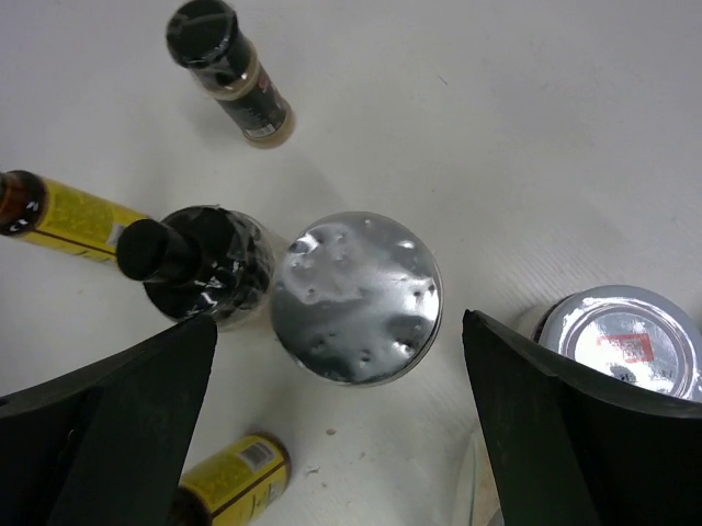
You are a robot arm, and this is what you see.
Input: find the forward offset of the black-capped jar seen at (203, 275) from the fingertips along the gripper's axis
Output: 3.4 cm
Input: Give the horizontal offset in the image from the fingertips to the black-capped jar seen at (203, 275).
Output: 5.8 cm to the left
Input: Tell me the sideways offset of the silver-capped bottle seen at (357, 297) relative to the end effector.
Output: 0.6 cm to the right
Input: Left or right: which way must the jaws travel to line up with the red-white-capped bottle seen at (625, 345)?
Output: Right
